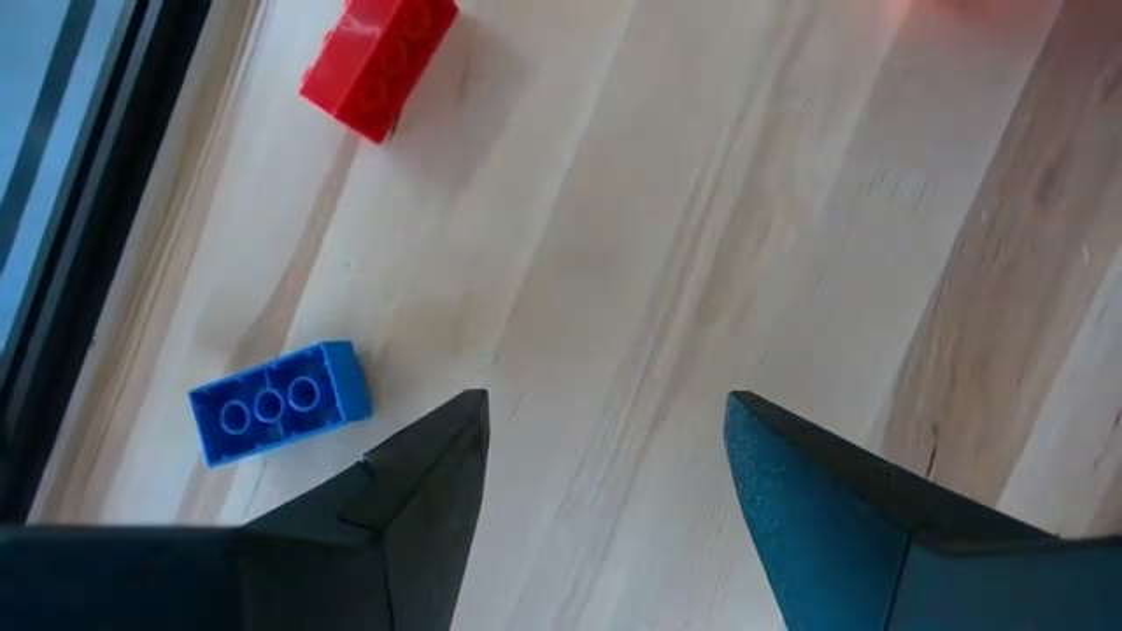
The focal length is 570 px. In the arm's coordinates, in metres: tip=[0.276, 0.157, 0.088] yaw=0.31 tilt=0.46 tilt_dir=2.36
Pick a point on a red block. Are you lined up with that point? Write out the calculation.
Red block: pixel (383, 37)
Where the gripper would land: (654, 389)
Gap right in the picture ≈ -0.092 m
Gap up in the picture ≈ 0.126 m
Picture right, in the arm's axes = (cos(yaw), sin(yaw)) = (cos(0.31), sin(0.31)) = (0.952, 0.305)
Picture up, in the arm's axes = (-sin(yaw), cos(yaw)) = (-0.305, 0.952)
Move = gap right × picture right + gap up × picture up = -0.092 × (0.952, 0.305) + 0.126 × (-0.305, 0.952) = (-0.126, 0.092) m
Goal = tip + move = (0.276, 0.157) + (-0.126, 0.092) = (0.150, 0.249) m
Distance to move = √((-0.126)² + 0.092²) = 0.156 m
Lined up (within 0.02 m)? 0.156 ≥ 0.02, so no
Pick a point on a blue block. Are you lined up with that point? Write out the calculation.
Blue block: pixel (293, 397)
Where the gripper would land: (654, 389)
Gap right in the picture ≈ -0.133 m
Gap up in the picture ≈ -0.003 m
Picture right, in the arm's axes = (cos(yaw), sin(yaw)) = (cos(0.31), sin(0.31)) = (0.952, 0.305)
Picture up, in the arm's axes = (-sin(yaw), cos(yaw)) = (-0.305, 0.952)
Move = gap right × picture right + gap up × picture up = -0.133 × (0.952, 0.305) + (-0.003) × (-0.305, 0.952) = (-0.126, -0.043) m
Goal = tip + move = (0.276, 0.157) + (-0.126, -0.043) = (0.150, 0.114) m
Distance to move = √((-0.126)² + (-0.043)²) = 0.133 m
Lined up (within 0.02 m)? 0.133 ≥ 0.02, so no
